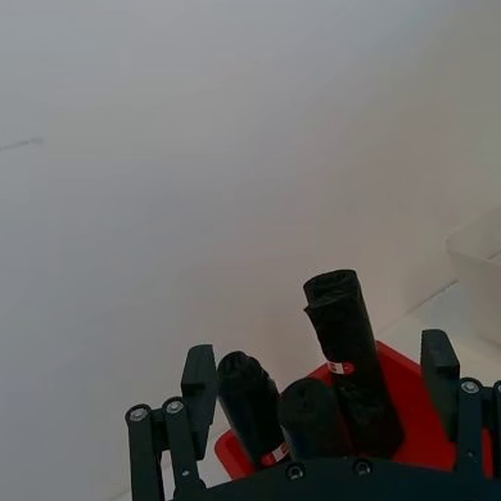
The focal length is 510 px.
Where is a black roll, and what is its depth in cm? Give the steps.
Position in the image: (337, 310)
Endpoints: (331, 372), (377, 359)
Size in pixels = √((377 - 331)² + (372 - 359)²) = 48 px
Physical size ≈ 3.9 cm
Distance from the camera = focal length · physical size / size in pixels = 510 · 3.9 / 48 = 41.4 cm
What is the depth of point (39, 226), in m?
0.44
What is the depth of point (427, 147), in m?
0.61
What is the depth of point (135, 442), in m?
0.15
